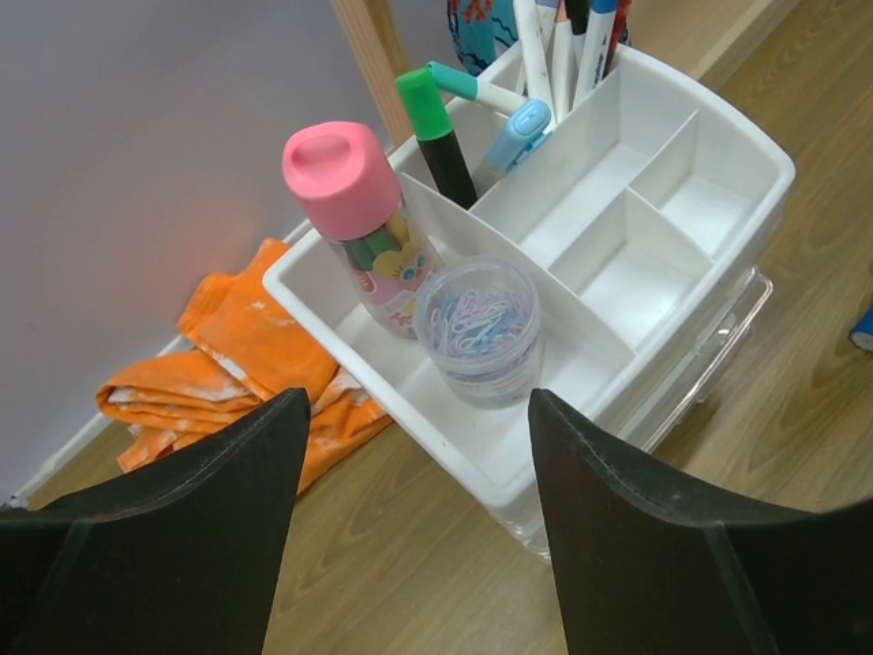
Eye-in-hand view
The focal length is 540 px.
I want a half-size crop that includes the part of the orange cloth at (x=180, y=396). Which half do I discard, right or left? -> right
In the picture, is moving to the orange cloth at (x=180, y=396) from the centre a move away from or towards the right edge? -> away from
